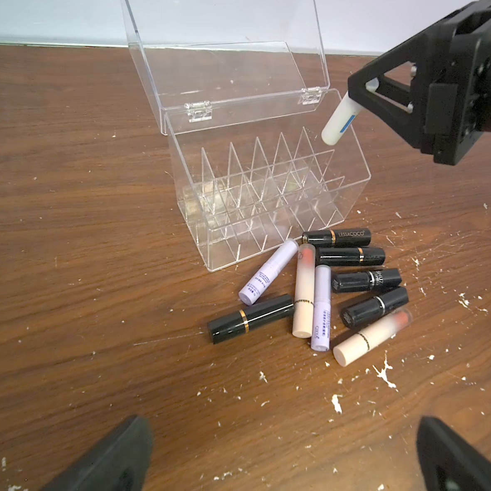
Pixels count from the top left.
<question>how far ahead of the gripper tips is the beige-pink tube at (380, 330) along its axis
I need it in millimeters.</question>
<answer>Approx. 155 millimeters.</answer>
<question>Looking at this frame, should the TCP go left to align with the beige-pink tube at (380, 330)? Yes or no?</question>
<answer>no</answer>
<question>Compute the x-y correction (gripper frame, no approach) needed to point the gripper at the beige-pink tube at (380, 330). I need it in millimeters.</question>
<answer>Right 99 millimeters, then down 91 millimeters.</answer>
